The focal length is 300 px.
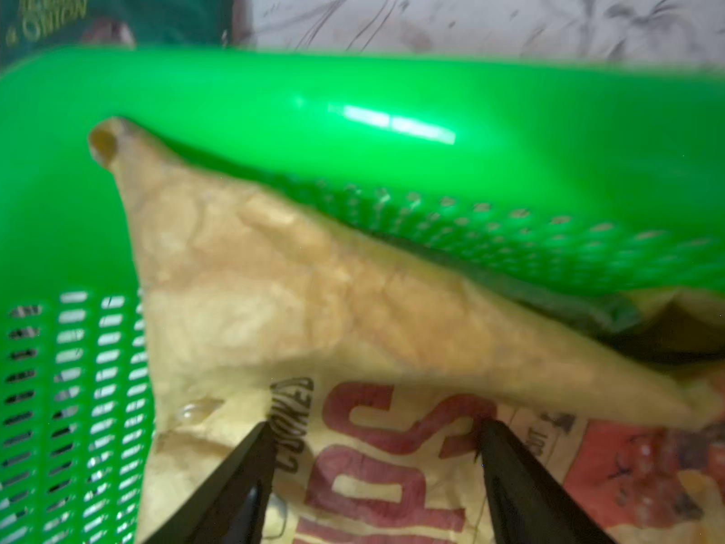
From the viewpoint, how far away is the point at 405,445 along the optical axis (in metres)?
0.081

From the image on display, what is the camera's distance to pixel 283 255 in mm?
75

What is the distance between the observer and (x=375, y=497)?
0.084 metres

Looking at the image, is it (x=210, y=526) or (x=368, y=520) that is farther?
(x=368, y=520)

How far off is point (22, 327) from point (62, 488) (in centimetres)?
6.9

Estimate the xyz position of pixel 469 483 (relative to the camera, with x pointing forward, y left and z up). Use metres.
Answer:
(0.085, -0.030, -0.055)

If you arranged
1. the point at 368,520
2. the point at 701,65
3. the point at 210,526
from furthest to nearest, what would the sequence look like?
the point at 701,65 > the point at 368,520 > the point at 210,526

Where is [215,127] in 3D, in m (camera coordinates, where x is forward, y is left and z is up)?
(0.067, 0.031, 0.029)

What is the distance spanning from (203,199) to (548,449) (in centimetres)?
10.7

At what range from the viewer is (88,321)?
12.5cm

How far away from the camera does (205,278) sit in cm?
7.7

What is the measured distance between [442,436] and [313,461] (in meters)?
0.036

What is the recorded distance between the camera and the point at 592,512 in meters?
0.080

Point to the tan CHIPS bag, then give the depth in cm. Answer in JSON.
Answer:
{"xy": [376, 470], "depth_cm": 8.2}

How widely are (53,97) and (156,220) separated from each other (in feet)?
0.099

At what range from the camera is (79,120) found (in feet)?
0.241

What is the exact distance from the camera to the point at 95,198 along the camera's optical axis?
0.093 meters

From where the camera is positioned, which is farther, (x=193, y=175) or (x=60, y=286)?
(x=60, y=286)
